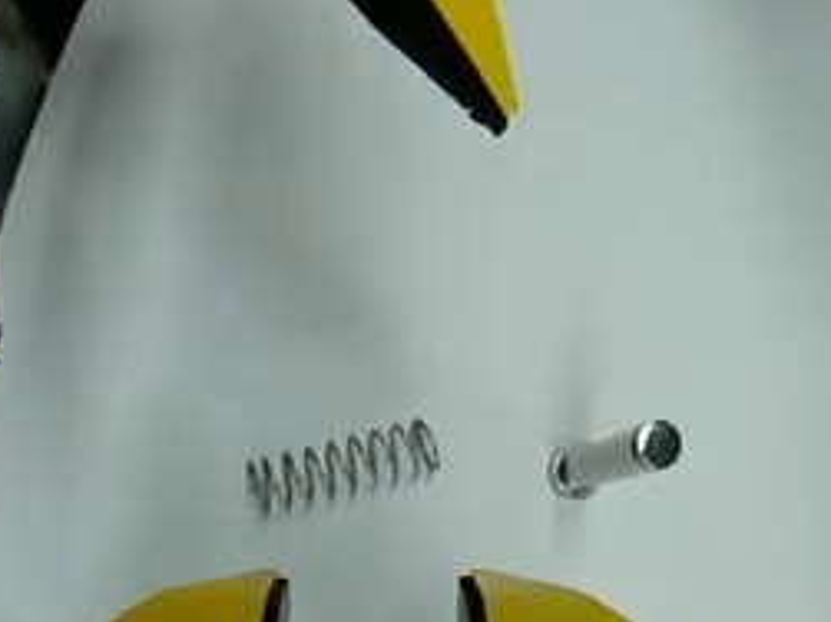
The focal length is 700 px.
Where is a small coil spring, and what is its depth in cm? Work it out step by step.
Location: (398, 454)
Edge pixels: (249, 494), (435, 446)
Size in the image = √((435 - 249)² + (494 - 446)²) = 192 px
Real size ≈ 5.3 cm
Distance = focal length · real size / size in the image = 700 · 5.3 / 192 = 19.3 cm
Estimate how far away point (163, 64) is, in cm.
24.0
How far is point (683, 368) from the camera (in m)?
0.203
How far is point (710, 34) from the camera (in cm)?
25.8
